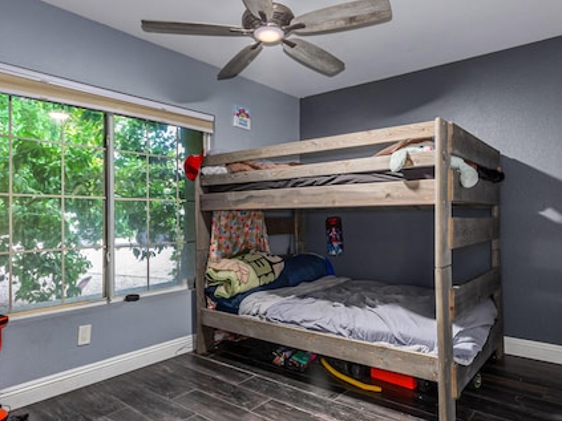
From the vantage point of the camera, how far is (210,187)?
3190mm

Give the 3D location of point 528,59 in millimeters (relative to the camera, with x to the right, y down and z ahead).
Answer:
(1859, -1139, 2954)

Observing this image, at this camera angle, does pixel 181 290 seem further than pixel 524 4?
Yes

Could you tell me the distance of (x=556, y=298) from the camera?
2844mm

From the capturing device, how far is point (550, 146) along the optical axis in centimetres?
287

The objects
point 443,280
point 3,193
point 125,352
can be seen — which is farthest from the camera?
point 125,352

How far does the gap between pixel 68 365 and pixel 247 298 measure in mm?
1207

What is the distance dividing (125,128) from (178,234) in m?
0.93

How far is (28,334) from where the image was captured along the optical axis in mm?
2391

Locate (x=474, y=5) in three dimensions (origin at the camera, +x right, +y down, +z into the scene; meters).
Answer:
(1.20, -1.26, 2.43)

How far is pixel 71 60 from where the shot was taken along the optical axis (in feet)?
8.47

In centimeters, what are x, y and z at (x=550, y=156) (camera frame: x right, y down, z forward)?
(197, -40, 287)

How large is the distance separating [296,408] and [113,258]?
5.24 ft

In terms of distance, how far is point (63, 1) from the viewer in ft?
8.08

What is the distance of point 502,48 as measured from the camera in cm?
303

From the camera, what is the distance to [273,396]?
2.44 meters

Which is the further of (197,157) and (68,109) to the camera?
(197,157)

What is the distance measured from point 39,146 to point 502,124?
130 inches

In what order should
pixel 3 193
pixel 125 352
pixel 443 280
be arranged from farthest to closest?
pixel 125 352, pixel 3 193, pixel 443 280

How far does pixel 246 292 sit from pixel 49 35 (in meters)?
2.13

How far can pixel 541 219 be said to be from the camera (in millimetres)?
2907

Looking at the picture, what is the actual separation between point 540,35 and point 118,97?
302cm

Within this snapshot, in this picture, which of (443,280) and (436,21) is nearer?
(443,280)
